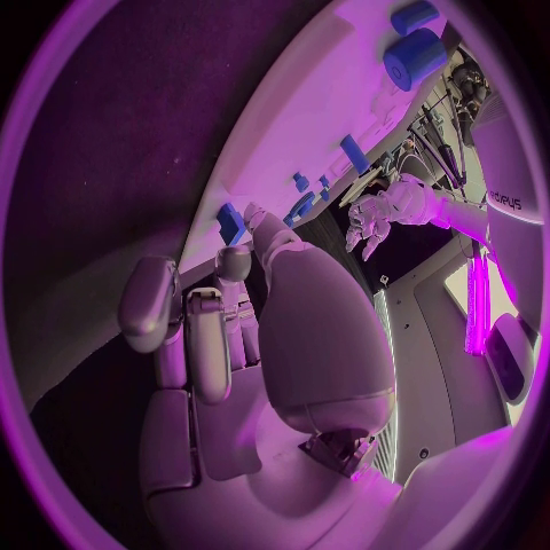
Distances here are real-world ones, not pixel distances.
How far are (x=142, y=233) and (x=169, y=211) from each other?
0.073 feet

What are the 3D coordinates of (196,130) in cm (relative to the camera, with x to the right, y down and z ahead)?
(-3.8, -6.0, 6.1)

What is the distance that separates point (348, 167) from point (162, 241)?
364 mm

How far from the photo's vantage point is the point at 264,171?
100 mm

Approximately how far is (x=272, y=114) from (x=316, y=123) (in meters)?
0.04

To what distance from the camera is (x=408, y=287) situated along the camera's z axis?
2114mm

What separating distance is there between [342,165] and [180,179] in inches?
10.64

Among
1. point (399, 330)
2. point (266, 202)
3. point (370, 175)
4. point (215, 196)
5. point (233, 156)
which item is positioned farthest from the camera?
point (399, 330)

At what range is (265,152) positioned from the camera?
84mm

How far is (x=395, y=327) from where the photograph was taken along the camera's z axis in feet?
5.81

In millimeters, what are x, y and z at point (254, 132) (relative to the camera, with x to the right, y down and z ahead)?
(-9, -63, 71)

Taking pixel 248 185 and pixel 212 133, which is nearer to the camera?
pixel 212 133

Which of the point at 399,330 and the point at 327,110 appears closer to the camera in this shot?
the point at 327,110

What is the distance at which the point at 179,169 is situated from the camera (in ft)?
0.24

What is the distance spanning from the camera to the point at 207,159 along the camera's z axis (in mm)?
84

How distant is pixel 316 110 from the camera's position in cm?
7.4

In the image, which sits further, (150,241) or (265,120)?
(150,241)

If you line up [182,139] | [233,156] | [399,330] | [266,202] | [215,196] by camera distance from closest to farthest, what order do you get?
[182,139]
[233,156]
[215,196]
[266,202]
[399,330]

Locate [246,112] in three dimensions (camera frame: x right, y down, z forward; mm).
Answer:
(-13, -72, 67)

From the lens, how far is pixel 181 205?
0.10m

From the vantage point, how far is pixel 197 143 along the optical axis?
69 mm

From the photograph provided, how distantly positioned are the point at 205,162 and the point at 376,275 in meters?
3.30
